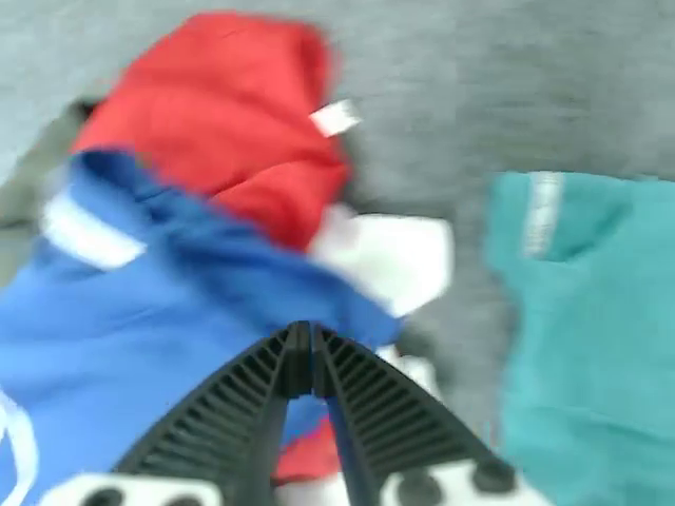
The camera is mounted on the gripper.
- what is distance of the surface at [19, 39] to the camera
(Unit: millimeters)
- 282 mm
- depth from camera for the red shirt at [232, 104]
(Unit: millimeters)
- 240 mm
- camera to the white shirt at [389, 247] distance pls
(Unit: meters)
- 0.229 m
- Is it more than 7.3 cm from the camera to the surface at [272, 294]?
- yes
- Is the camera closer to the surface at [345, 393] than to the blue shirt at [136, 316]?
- yes
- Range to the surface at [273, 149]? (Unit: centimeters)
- 23.8 cm
